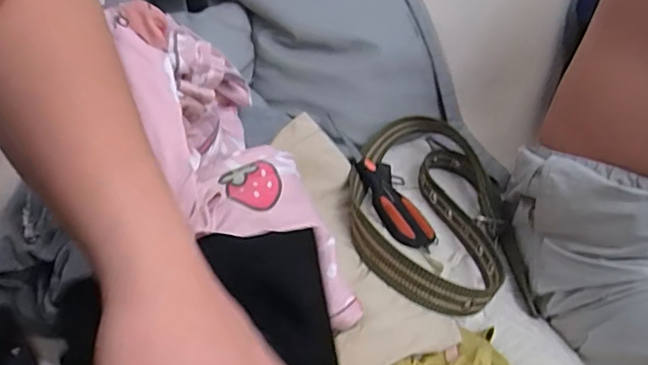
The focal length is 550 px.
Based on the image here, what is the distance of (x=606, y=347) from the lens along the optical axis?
534 mm

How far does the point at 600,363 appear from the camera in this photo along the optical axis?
1.773ft

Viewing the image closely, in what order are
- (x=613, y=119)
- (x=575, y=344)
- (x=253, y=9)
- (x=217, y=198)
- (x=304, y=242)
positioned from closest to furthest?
1. (x=304, y=242)
2. (x=217, y=198)
3. (x=575, y=344)
4. (x=613, y=119)
5. (x=253, y=9)

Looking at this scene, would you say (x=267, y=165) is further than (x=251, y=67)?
No

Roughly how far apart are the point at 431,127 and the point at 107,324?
0.592 metres

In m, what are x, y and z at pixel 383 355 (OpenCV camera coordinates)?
(0.050, 0.145, 0.459)

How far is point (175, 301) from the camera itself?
0.239 m

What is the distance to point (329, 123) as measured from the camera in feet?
2.369

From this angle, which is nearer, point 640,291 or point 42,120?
point 42,120

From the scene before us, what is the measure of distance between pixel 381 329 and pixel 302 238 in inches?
4.68

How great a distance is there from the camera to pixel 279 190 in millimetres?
504

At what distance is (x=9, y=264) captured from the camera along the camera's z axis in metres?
0.463

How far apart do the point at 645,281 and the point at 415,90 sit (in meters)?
0.370

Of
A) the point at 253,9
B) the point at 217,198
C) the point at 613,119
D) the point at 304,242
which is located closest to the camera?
the point at 304,242

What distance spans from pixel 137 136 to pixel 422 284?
0.317m

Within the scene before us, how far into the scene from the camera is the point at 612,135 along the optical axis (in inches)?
25.19

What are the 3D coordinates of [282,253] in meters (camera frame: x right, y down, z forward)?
(-0.031, 0.053, 0.409)

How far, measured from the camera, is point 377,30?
752 millimetres

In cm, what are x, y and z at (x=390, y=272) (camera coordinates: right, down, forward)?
(6.3, 8.6, 52.0)

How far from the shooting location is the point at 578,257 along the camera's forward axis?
56.1cm

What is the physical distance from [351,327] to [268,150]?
189 mm

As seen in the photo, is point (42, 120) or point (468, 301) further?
point (468, 301)

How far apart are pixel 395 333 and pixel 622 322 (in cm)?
22.6
